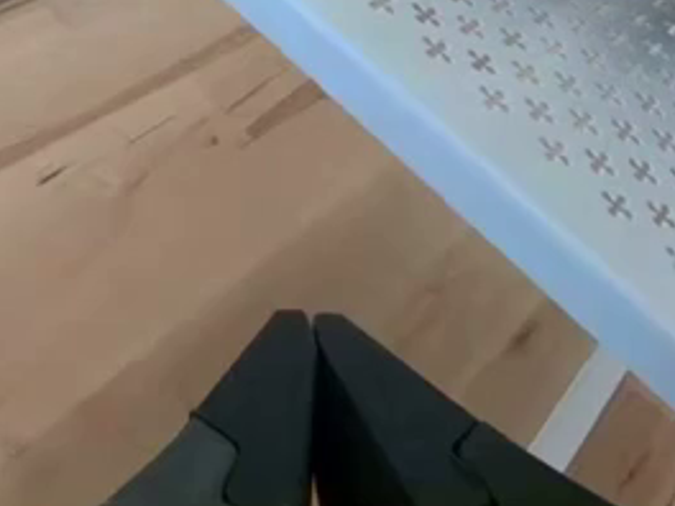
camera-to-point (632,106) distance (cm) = 19.3
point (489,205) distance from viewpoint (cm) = 16.2
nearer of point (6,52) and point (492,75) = point (492,75)
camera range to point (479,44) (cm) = 18.3
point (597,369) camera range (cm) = 36.1
